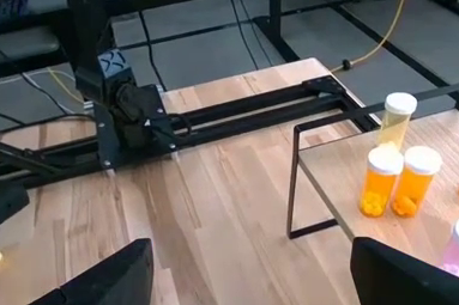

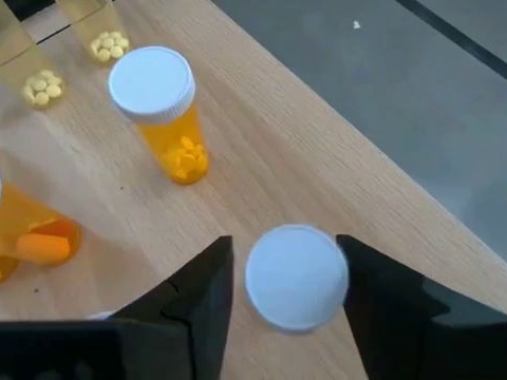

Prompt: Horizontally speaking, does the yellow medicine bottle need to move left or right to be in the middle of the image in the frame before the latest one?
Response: left

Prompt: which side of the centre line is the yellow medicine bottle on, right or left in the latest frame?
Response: left

